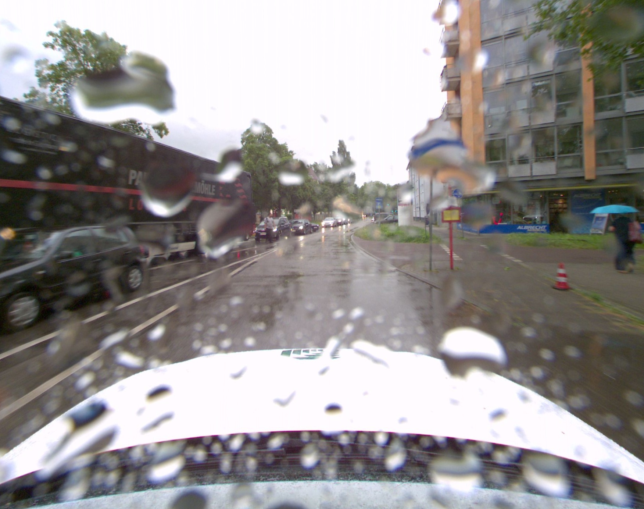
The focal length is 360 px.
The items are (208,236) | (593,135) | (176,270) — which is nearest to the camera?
(176,270)

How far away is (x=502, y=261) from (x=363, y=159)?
5.63 m

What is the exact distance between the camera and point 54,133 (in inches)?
301

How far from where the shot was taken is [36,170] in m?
7.28

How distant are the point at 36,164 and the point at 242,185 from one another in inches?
447

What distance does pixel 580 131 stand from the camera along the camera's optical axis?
1945 cm

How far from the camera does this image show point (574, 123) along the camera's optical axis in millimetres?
18703

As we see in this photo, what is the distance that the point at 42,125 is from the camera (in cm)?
744

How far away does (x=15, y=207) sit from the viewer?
22.9 ft

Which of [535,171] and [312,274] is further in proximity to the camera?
[535,171]

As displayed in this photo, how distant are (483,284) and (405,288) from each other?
2207mm

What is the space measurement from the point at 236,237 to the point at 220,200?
2.30m

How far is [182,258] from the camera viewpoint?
13287mm

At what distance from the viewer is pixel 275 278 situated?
8.68 meters

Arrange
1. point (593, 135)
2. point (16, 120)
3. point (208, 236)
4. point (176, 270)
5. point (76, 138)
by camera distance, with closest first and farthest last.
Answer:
point (16, 120) < point (76, 138) < point (176, 270) < point (208, 236) < point (593, 135)

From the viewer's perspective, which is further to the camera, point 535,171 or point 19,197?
point 535,171

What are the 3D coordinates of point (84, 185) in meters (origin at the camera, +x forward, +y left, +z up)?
(8.58, 6.04, 1.70)

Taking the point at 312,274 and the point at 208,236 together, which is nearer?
the point at 312,274

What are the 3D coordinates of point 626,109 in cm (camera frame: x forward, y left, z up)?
(1755, -1485, 706)

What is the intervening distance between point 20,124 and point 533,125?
22.3 metres

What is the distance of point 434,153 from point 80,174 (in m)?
9.12

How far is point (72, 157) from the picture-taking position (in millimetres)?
8098

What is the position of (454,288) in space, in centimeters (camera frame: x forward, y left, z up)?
(761, -270, -66)
